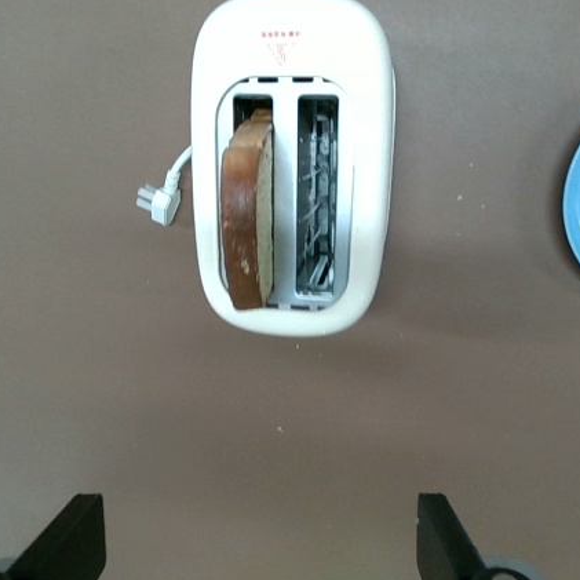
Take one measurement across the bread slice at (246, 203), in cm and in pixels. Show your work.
Physical size ≈ 11.2 cm
Edge pixels: (246, 121), (246, 309)
Size in the image = 309 − 121 = 188 px
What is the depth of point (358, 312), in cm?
36.9
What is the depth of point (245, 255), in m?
0.29
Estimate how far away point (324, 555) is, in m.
0.63
